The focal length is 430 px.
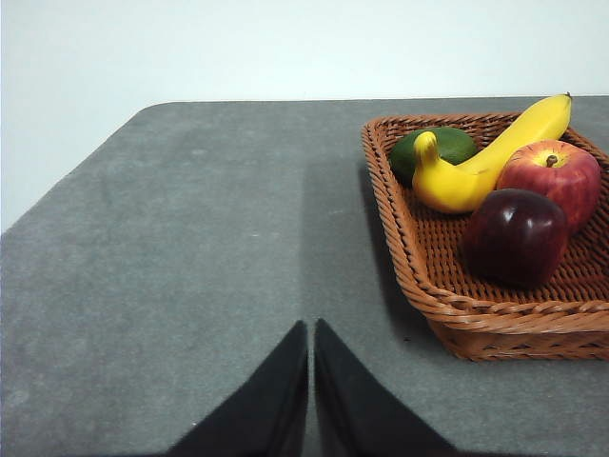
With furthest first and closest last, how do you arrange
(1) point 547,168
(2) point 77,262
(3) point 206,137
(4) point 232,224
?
(3) point 206,137
(4) point 232,224
(2) point 77,262
(1) point 547,168

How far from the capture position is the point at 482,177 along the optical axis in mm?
353

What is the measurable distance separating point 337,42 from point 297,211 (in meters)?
0.373

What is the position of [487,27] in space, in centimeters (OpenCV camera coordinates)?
(26.5, -30.4, 65.4)

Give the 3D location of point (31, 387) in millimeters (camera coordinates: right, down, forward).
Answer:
(-161, 91, 249)

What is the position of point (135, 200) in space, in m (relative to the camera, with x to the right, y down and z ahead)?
(-0.175, -0.029, 0.432)

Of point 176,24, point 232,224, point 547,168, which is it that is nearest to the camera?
point 547,168

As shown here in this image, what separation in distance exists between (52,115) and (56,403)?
620 millimetres

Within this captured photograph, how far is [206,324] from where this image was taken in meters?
0.289

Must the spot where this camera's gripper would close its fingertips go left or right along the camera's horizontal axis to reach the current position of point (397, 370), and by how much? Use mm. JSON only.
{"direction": "right", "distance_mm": 49}

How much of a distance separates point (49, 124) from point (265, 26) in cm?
39.6

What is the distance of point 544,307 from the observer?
20.7cm

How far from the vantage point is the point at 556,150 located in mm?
327

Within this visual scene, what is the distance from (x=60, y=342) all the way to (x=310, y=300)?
0.164 metres

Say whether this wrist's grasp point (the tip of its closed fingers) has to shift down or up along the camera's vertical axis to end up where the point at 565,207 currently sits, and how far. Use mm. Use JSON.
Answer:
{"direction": "up", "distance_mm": 45}

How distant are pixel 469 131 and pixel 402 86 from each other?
0.296 metres

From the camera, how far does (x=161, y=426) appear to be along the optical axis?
228 mm

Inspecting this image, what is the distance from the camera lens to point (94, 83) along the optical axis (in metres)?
0.688

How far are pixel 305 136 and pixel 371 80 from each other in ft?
0.640

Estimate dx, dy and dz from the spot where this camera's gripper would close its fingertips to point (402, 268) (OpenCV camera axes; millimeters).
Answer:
(49, -8, 115)

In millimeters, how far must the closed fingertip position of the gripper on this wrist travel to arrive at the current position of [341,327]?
165

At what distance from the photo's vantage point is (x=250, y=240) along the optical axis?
1.215 feet

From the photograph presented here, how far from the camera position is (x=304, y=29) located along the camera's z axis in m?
0.652

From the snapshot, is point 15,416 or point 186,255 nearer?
point 15,416

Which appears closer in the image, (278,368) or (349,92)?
(278,368)

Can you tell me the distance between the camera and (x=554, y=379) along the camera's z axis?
248 millimetres

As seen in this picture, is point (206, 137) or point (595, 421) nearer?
point (595, 421)
